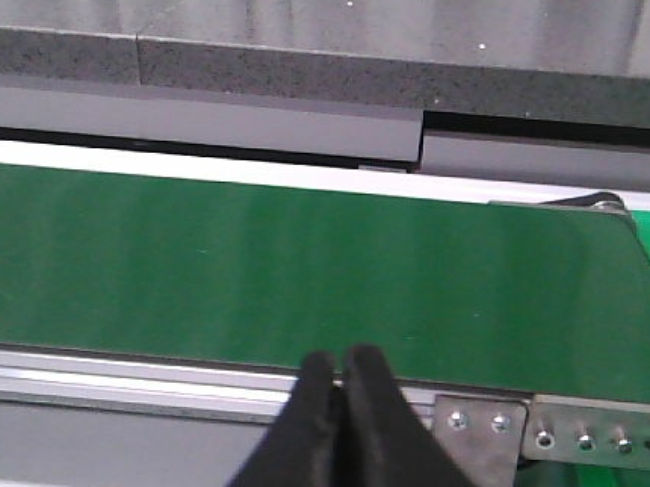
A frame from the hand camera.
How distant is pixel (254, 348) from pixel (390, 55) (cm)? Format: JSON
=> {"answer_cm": 32.1}
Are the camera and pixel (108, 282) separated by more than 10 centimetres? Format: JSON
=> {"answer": true}
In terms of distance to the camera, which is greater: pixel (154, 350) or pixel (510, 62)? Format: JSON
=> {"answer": "pixel (510, 62)"}
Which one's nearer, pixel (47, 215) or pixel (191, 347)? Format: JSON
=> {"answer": "pixel (191, 347)"}
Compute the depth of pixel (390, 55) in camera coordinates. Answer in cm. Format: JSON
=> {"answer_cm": 54.8}
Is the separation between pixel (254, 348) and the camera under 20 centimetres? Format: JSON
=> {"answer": false}
